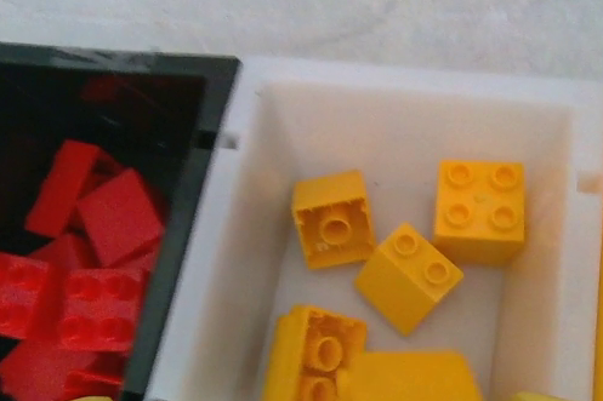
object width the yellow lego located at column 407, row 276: 3.0 cm
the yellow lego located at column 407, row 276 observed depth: 18.3 cm
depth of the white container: 18.2 cm
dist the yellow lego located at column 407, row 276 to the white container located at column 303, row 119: 7.2 cm
